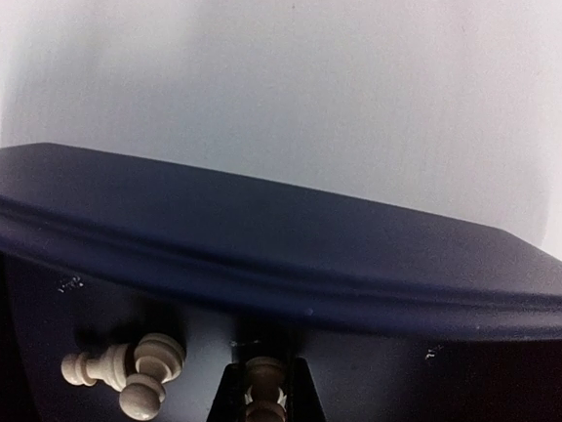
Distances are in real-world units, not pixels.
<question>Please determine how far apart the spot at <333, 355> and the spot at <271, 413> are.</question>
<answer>2.8 centimetres</answer>
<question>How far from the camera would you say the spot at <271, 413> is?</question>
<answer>8.3 centimetres</answer>
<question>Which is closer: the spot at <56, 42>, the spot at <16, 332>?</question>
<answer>the spot at <56, 42></answer>
